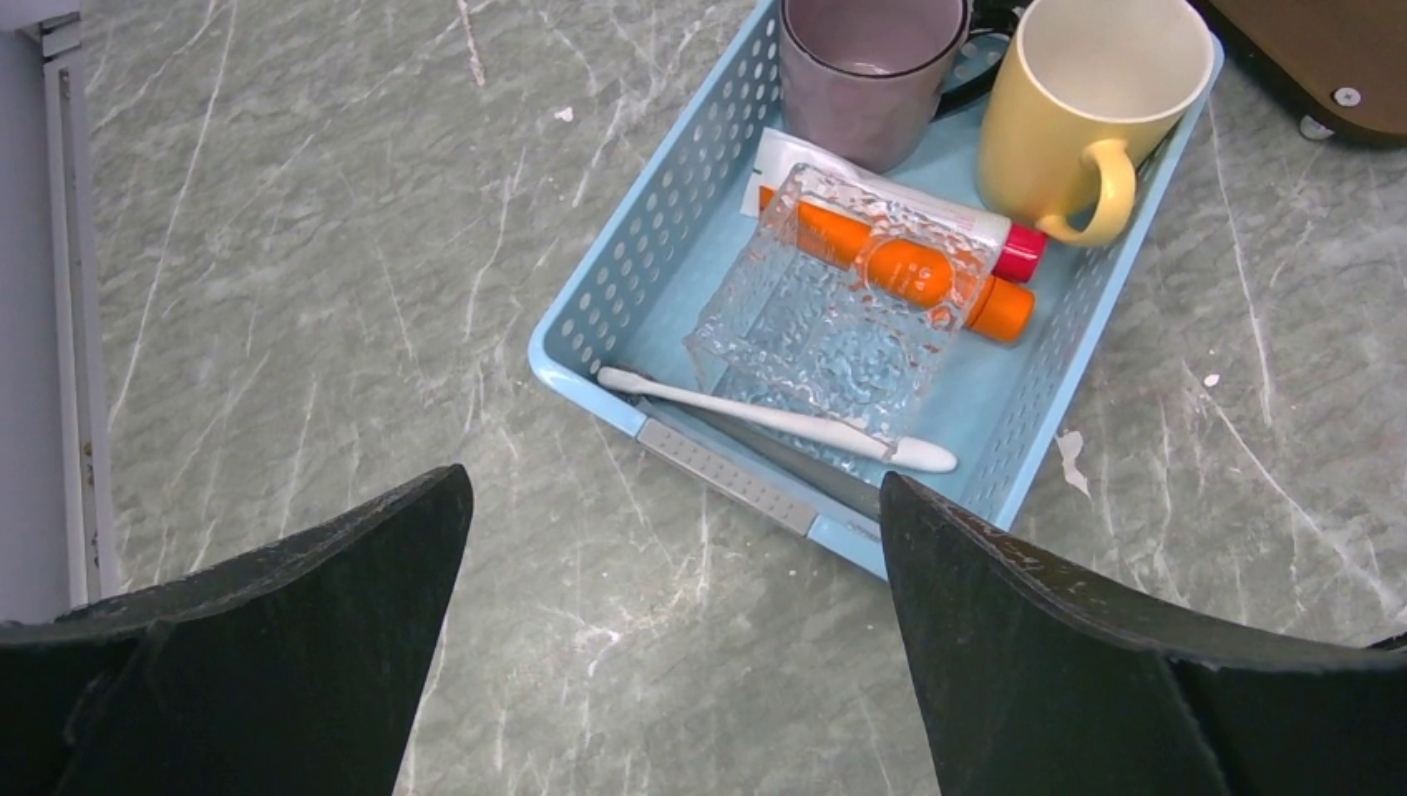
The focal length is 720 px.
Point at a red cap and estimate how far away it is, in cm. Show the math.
Location: (1022, 247)
Edges: (1010, 278), (1032, 229)
Size in the image = √((1032 − 1010)² + (278 − 229)²) = 54 px
Real size ≈ 2.7 cm
Distance = focal length × real size ÷ size in the image = 720 × 2.7 ÷ 54 = 36.0 cm
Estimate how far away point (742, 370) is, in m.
0.348
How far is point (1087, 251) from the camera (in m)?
0.381
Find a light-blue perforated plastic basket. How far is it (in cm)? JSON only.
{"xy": [618, 322], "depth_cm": 36.3}
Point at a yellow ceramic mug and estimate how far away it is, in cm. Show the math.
Location: (1105, 67)
Edges: (1003, 64), (1160, 138)
Size in the image = √((1160 − 1003)² + (138 − 64)²) = 174 px
Real size ≈ 7.3 cm
Distance = focal length × real size ÷ size in the image = 720 × 7.3 ÷ 174 = 30.2 cm
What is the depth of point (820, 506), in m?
0.360
